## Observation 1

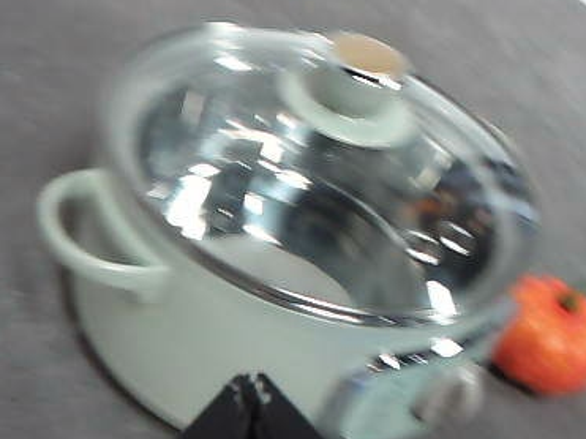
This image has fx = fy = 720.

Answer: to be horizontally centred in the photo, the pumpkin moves left.
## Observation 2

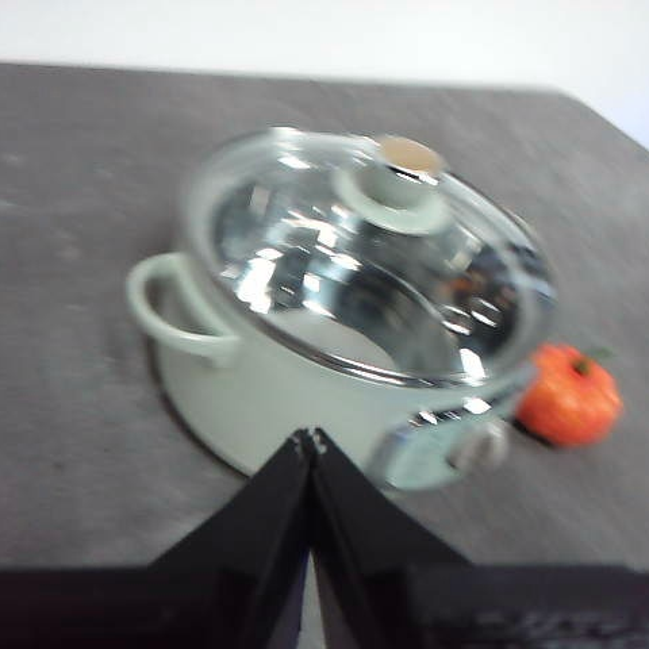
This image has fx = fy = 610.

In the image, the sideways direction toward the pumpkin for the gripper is right.
